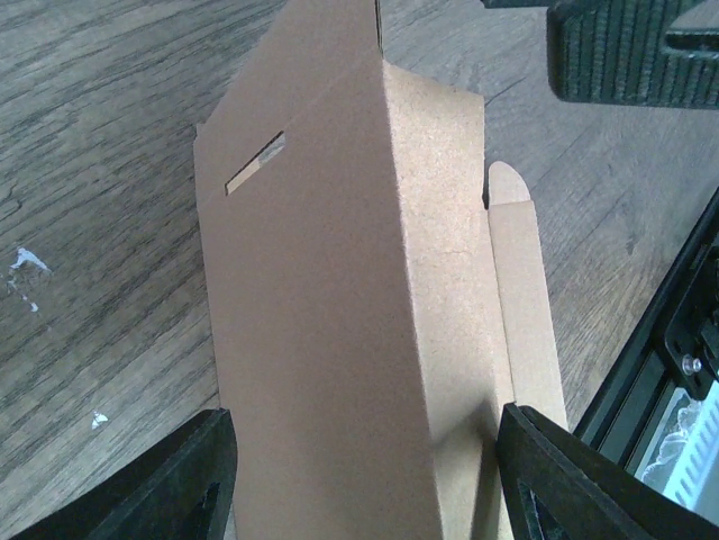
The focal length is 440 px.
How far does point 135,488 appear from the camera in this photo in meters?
0.062

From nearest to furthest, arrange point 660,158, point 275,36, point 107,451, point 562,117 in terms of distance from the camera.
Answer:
1. point 275,36
2. point 107,451
3. point 562,117
4. point 660,158

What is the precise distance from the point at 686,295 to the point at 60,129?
41.2cm

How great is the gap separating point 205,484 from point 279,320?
0.048m

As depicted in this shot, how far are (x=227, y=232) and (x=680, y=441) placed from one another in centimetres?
35.8

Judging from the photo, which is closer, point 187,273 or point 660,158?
point 187,273

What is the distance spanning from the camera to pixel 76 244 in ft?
0.544

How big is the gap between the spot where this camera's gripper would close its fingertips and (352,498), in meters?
0.016

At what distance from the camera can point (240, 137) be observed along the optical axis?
137mm

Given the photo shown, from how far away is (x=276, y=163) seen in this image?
4.56 inches

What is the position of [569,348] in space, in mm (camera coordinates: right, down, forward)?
(134, 49, 287)

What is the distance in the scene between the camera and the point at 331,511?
0.106 m

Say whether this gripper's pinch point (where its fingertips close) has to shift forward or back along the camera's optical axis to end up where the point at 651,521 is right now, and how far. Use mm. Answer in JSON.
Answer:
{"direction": "back", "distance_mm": 42}

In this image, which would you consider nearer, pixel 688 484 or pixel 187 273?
pixel 187 273

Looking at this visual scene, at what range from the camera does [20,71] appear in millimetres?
164

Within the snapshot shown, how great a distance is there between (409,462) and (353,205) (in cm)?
5.1

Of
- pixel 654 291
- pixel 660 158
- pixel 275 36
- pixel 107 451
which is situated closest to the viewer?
pixel 275 36

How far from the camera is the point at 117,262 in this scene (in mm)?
171

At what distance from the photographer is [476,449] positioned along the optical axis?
0.086 m

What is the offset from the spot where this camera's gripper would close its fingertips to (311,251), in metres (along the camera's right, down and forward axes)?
(-0.013, -0.040, 0.008)

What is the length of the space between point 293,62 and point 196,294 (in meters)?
0.112

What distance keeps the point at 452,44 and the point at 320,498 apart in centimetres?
25.9

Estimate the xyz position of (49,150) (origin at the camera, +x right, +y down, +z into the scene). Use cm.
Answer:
(-11.9, -4.7, 16.5)

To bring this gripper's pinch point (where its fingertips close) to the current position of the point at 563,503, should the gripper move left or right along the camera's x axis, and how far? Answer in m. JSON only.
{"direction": "right", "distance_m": 0.031}

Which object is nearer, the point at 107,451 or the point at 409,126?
the point at 409,126

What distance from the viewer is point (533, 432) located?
0.079 metres

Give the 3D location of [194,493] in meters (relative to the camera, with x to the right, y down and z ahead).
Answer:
(-0.031, 0.040, 0.080)
